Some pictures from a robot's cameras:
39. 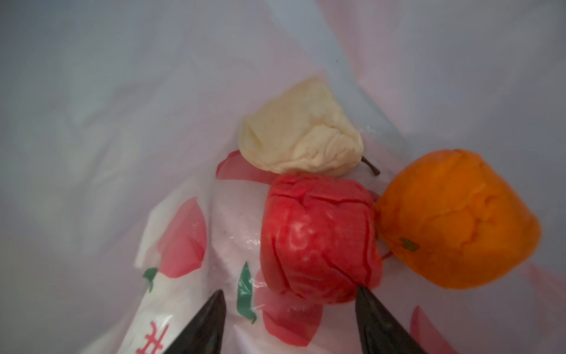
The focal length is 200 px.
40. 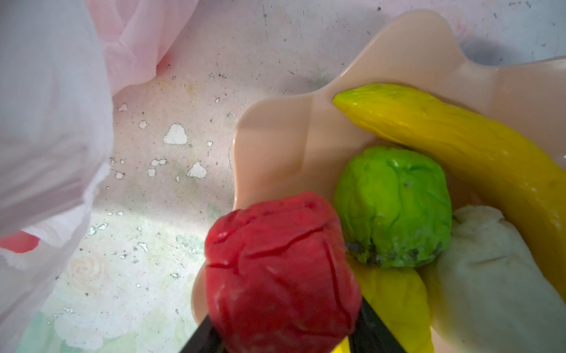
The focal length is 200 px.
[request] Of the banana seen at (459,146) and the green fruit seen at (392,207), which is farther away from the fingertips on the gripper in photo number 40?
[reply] banana
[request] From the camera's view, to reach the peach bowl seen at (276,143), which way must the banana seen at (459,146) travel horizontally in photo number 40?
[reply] left
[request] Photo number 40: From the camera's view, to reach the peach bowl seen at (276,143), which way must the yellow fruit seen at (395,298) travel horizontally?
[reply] left
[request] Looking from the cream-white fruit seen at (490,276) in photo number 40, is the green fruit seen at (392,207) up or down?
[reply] up
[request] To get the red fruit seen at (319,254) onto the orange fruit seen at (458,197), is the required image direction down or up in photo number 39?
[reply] up
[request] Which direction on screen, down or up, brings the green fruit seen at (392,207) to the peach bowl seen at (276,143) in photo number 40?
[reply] up
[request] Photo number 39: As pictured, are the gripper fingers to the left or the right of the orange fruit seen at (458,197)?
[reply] left
